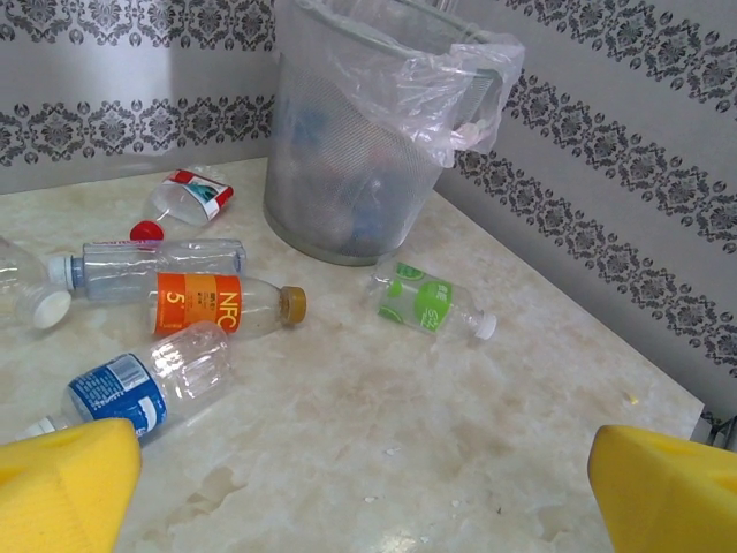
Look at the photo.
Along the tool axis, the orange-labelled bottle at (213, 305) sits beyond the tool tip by 300 millimeters.
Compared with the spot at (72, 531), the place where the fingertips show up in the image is higher.
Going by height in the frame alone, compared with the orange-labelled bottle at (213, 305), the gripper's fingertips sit lower.
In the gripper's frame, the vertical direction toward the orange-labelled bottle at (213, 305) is down.
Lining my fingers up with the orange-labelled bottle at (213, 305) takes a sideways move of 141 millimeters left.
